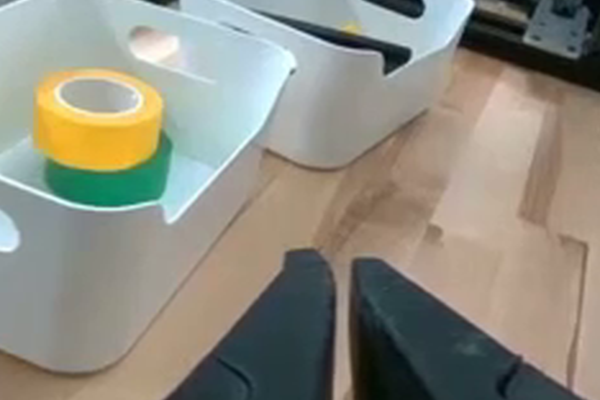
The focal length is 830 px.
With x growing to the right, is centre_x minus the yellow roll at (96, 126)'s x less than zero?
No.
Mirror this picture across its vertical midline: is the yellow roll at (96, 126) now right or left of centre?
Right.
